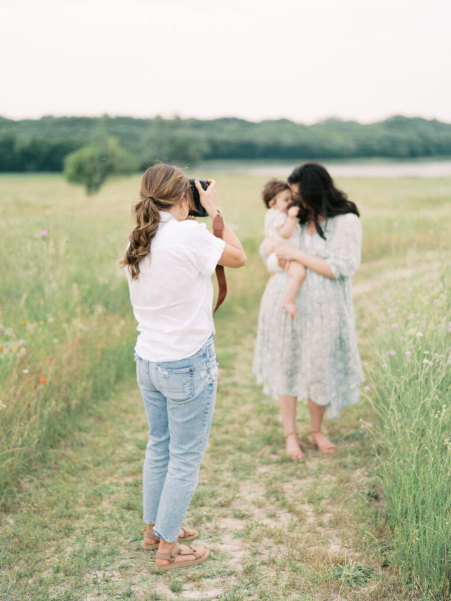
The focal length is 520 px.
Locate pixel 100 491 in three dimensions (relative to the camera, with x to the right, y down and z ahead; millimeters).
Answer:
(-812, 1244, 3412)

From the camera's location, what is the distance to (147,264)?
90.0 inches

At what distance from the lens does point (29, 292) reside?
521cm

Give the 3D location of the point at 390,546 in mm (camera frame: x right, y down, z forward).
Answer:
(830, 1241, 2641)

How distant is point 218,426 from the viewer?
14.7ft

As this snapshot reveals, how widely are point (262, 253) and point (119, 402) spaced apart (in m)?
2.00

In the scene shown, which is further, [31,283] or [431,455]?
[31,283]

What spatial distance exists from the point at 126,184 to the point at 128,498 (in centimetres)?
4082

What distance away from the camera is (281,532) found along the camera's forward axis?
2883 millimetres

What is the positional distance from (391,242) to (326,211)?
8099mm

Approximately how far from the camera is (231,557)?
107 inches

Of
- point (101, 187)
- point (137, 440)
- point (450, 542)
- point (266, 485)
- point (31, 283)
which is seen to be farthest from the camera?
point (101, 187)

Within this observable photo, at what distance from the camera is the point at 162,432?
8.54 feet

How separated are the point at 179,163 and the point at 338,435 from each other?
265 cm

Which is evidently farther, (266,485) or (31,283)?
(31,283)

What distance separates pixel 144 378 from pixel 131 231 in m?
0.68

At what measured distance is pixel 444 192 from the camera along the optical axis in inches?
807

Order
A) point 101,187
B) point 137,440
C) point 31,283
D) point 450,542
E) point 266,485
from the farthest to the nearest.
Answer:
point 101,187, point 31,283, point 137,440, point 266,485, point 450,542

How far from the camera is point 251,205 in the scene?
60.8 ft

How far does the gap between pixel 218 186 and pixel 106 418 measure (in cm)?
2810

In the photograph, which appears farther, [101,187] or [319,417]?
[101,187]

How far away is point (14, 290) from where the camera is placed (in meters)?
5.28

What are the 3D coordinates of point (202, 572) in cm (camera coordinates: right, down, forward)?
(-11, 135, 261)
